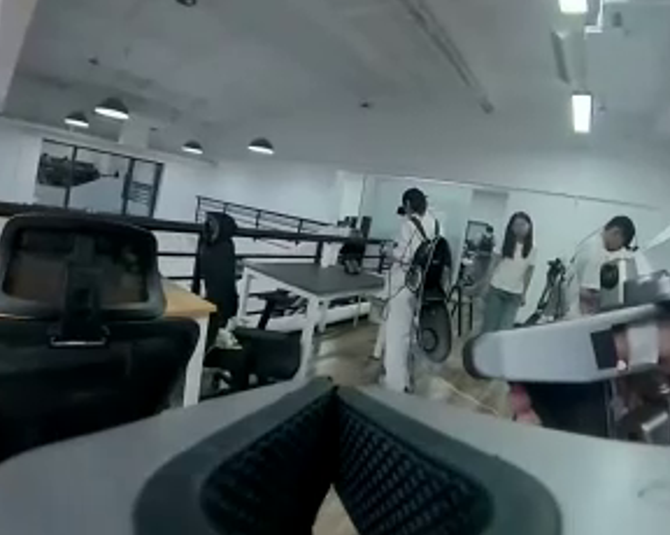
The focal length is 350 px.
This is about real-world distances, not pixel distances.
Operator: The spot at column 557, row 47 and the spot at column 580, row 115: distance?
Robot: Around 163 cm.
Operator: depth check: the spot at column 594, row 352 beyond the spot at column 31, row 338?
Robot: No.
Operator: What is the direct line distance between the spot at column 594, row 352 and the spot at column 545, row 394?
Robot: I'd say 4 cm.
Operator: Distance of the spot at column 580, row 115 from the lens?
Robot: It's roughly 330 cm from the lens.
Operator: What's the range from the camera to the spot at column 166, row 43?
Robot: The camera is 417 cm from the spot at column 166, row 43.
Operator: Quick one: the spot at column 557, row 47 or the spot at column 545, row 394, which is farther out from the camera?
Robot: I think the spot at column 557, row 47.
